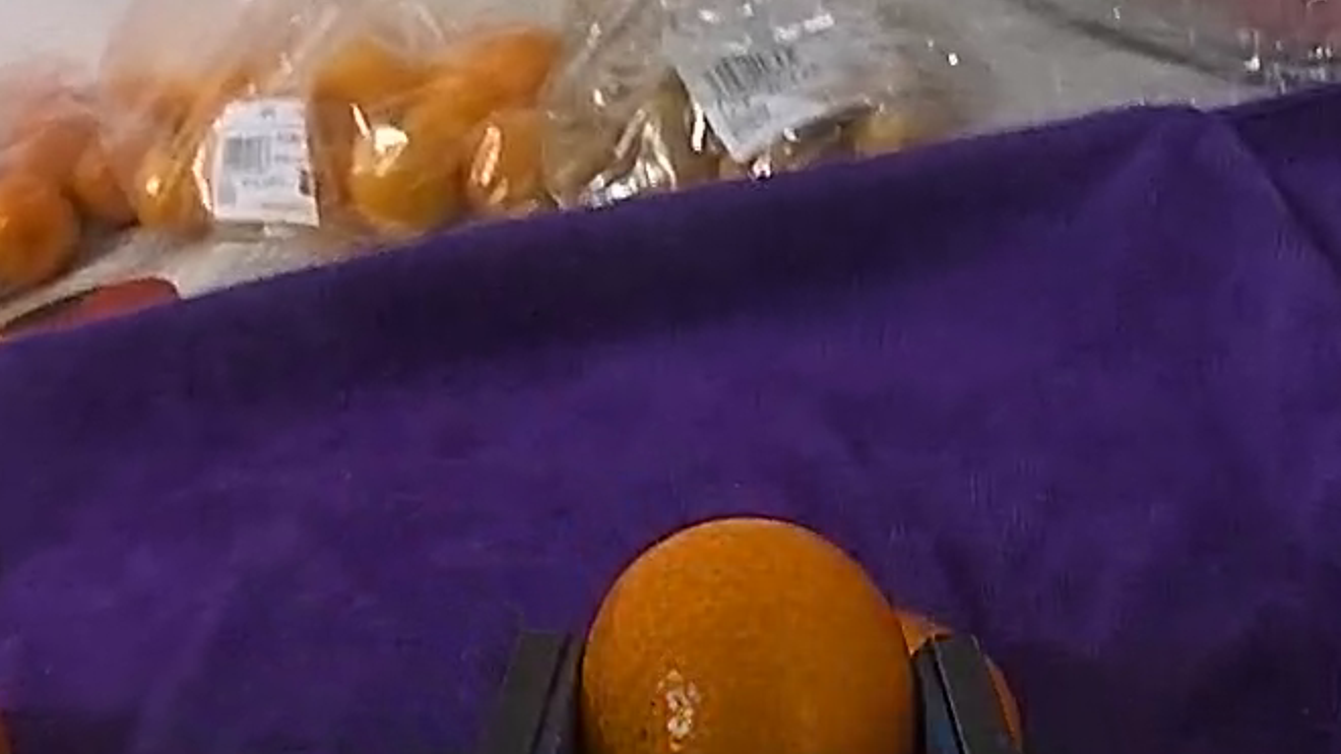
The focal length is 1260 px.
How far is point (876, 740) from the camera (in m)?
0.104
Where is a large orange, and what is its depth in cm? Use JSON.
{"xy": [744, 714], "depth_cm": 10.1}
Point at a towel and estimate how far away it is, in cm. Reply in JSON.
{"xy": [827, 352], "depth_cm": 25.9}
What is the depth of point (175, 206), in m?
0.385
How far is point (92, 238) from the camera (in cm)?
41.1
